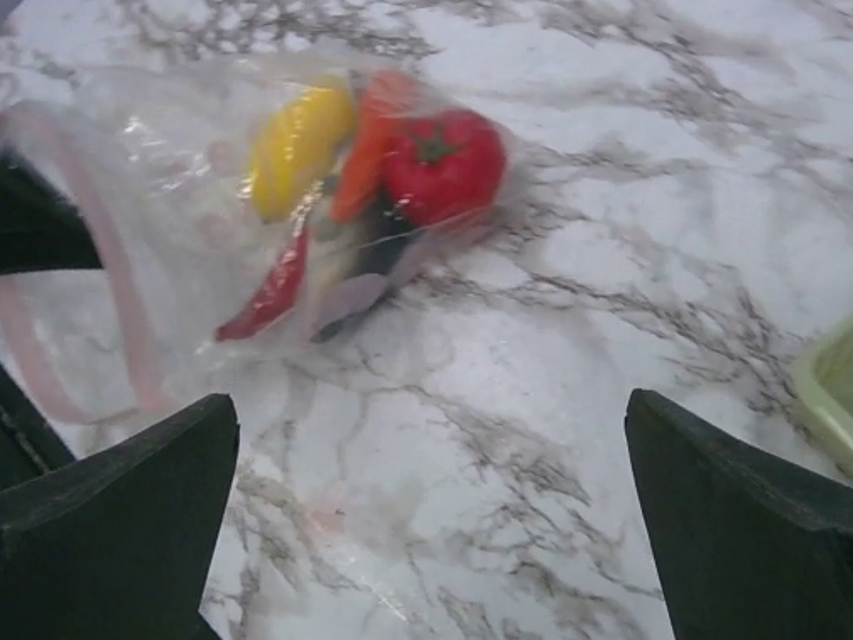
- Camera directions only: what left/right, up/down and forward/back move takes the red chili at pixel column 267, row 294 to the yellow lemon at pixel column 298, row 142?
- right 1.3 cm, up 9.2 cm and forward 1.8 cm
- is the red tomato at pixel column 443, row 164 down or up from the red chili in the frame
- up
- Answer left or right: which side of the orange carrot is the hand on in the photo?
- right
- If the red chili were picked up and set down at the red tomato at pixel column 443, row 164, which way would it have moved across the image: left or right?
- right
